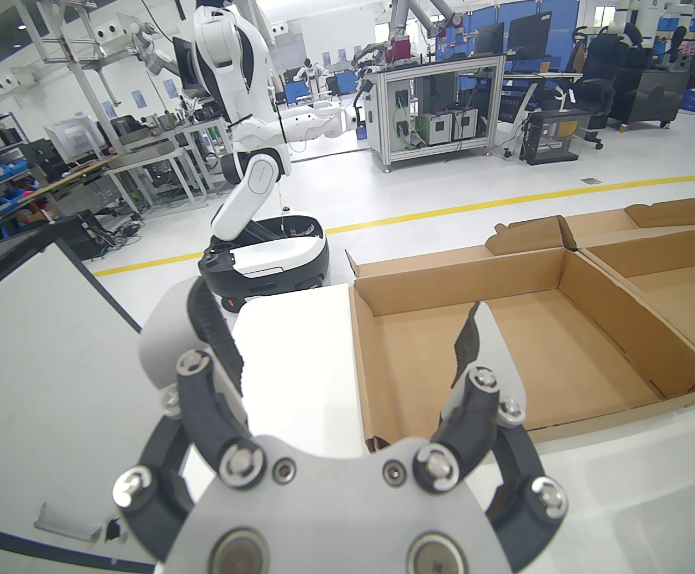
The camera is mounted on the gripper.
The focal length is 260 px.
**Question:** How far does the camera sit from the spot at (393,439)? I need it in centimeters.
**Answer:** 25.1 centimeters.

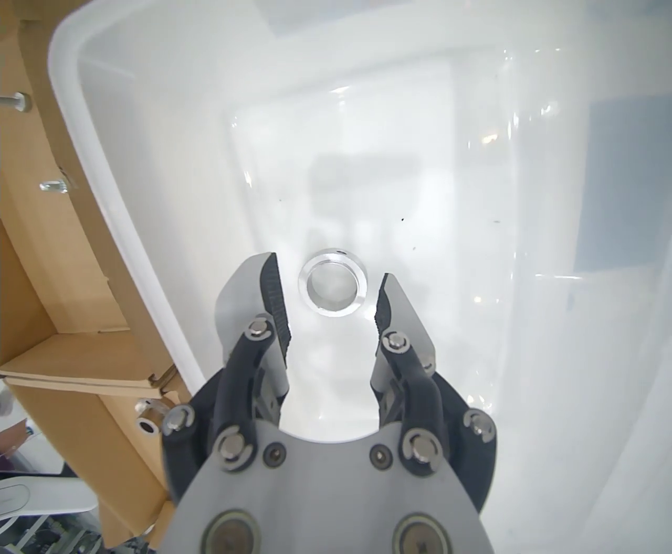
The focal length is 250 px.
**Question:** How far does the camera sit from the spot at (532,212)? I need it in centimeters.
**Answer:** 15.2 centimeters.

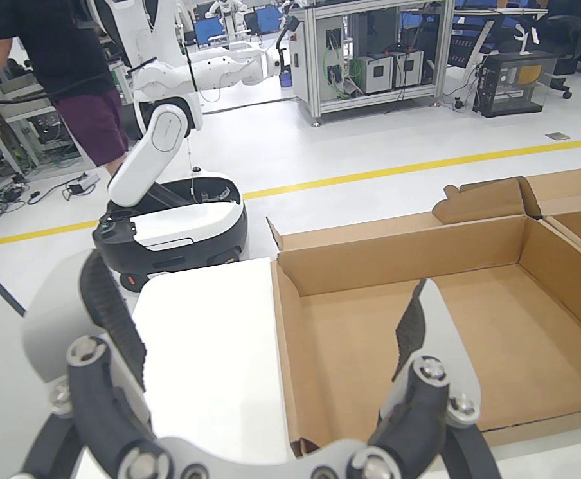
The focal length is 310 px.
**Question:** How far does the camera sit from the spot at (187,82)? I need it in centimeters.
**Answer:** 100.9 centimeters.

